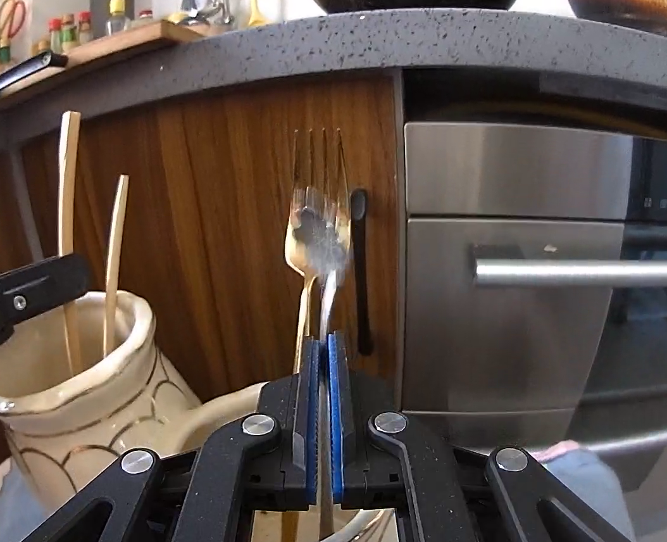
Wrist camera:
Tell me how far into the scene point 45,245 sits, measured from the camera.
Looks like 41.7 centimetres.

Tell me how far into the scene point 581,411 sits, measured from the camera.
Looks like 35.5 centimetres.

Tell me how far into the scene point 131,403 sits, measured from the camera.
Looks like 11.4 centimetres.

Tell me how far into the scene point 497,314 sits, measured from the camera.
Looks like 32.9 centimetres.

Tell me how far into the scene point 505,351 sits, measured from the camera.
Looks like 34.2 centimetres.

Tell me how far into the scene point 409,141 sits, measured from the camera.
Looks like 28.5 centimetres.

